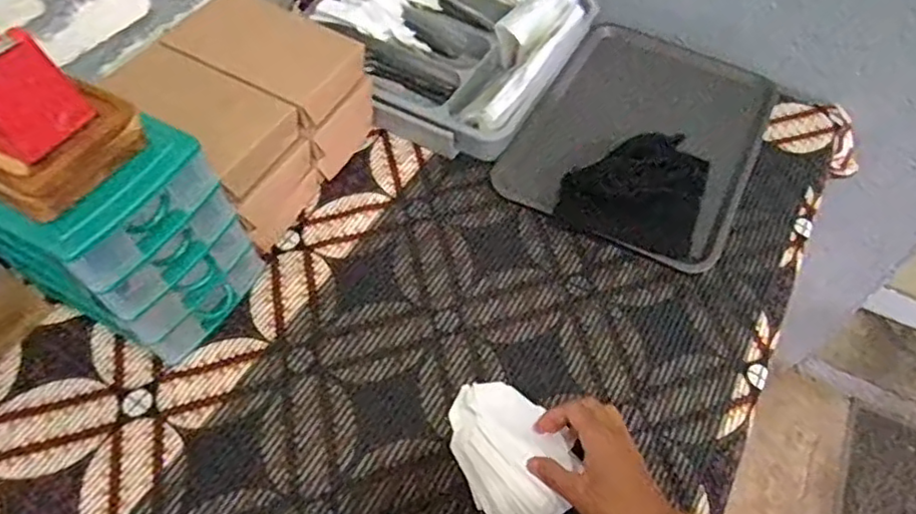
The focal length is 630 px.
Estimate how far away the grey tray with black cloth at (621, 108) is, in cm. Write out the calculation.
Endpoints: (533, 107), (744, 190)
True size ≈ 29.5 cm
Size in pixels = sqrt((744 - 533)^2 + (190 - 107)^2) = 227 px
Distance = focal length * true size / size in pixels = 630 * 29.5 / 227 = 81.9 cm
